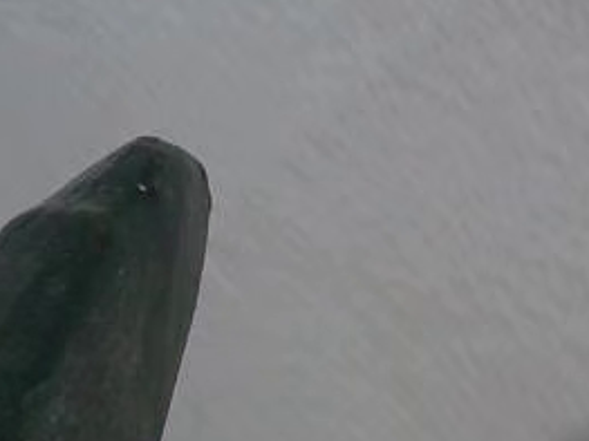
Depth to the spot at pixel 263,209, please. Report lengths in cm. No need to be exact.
23
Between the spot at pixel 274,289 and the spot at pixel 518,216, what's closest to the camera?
spot at pixel 518,216
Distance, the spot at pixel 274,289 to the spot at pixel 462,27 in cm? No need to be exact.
10
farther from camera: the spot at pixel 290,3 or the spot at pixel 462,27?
spot at pixel 290,3
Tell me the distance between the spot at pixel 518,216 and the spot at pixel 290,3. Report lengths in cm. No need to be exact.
6
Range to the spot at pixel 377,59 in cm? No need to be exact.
18
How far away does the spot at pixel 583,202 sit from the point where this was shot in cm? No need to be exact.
16
